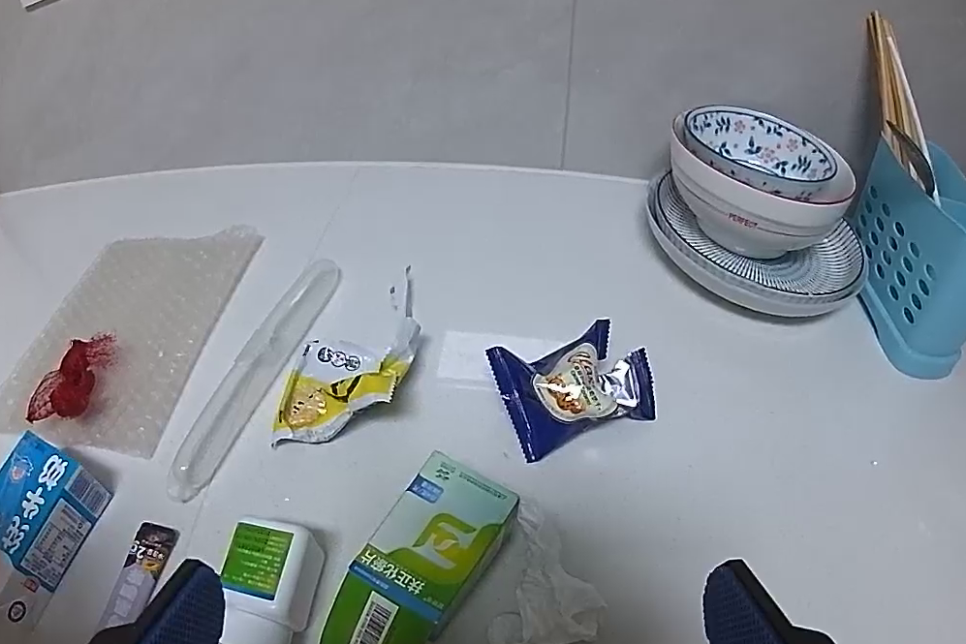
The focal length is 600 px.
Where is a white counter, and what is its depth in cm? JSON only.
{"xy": [794, 509], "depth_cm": 31.6}
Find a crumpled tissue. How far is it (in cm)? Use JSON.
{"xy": [543, 611], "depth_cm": 27.4}
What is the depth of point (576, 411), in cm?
32.4
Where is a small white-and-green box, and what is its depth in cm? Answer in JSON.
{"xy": [271, 582], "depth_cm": 25.8}
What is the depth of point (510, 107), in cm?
47.6
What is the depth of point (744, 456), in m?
0.340
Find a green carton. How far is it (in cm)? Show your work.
Location: (421, 572)
Opposite edges: (369, 539), (463, 602)
Span in the image = sqrt((463 - 369)^2 + (602 - 539)^2) = 113 px
Real span: about 5.1 cm
Distance from the camera = focal length * real span / span in the image = 600 * 5.1 / 113 = 27.1 cm
